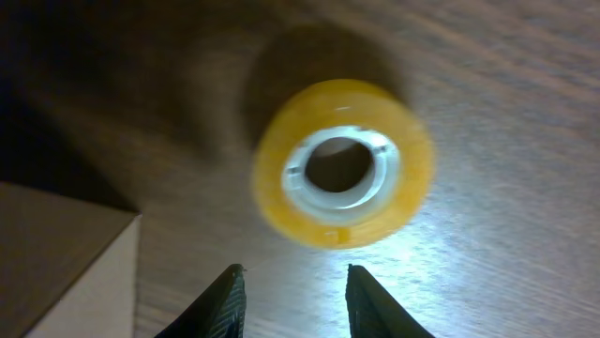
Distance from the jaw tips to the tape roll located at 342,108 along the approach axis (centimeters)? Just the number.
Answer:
2.2
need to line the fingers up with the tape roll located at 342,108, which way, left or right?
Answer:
right
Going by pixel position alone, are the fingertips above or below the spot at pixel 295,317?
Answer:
above
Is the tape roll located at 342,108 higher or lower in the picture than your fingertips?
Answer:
higher
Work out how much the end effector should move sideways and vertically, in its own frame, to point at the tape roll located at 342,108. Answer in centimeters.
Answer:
right by 1.4; up by 4.9
